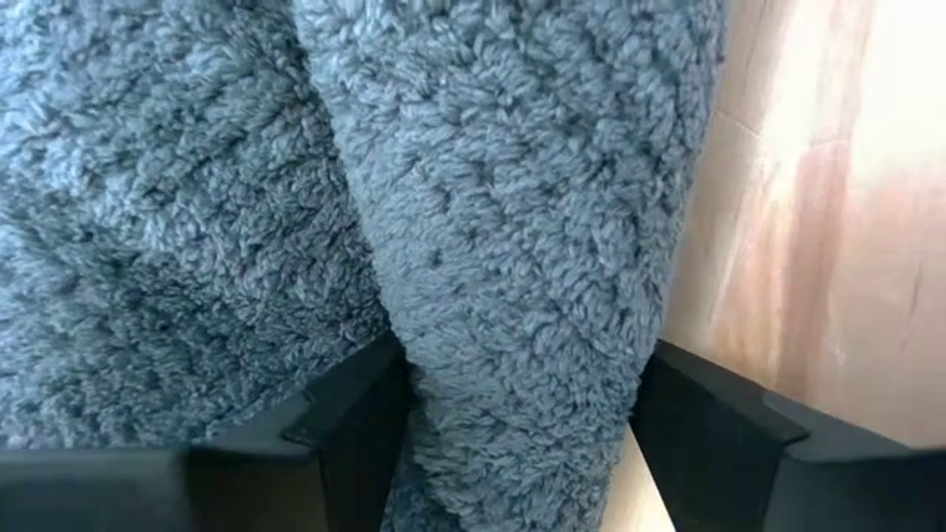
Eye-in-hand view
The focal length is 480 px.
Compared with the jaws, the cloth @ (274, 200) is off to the left.
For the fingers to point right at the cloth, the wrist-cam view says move up.
